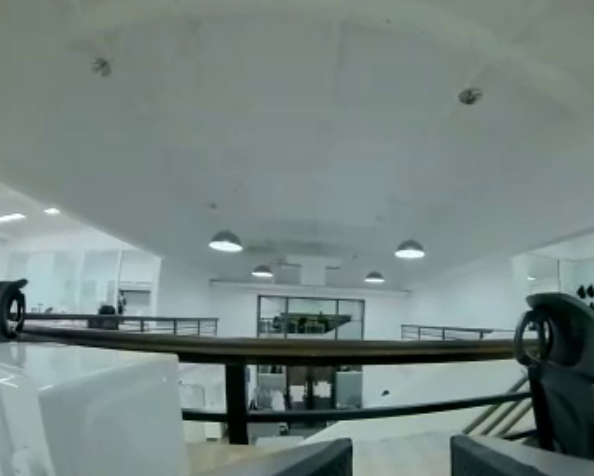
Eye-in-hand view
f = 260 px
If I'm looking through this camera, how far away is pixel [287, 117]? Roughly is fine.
~3.3 m
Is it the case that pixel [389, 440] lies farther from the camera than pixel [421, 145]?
Nope
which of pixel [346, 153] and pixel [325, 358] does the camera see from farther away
Pixel [346, 153]
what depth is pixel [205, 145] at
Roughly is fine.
~3.8 m
